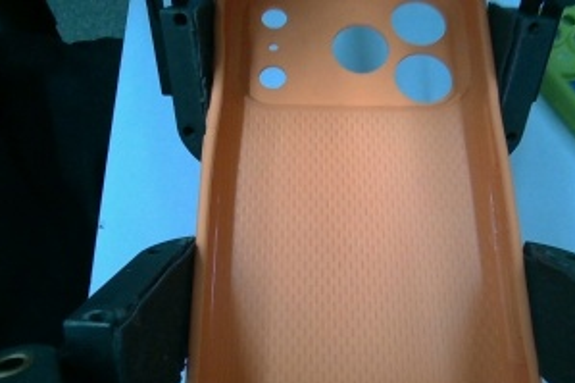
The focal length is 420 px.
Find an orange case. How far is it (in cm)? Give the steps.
Pixel: (362, 360)
Endpoints: (199, 230), (518, 230)
Apparent size = 518 − 199 = 319 px
Real size ≈ 6.6 cm
Depth = focal length × real size ÷ apparent size = 420 × 6.6 ÷ 319 = 8.7 cm
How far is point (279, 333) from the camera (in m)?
0.085
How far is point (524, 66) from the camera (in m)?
0.092
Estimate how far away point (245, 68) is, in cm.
10.4
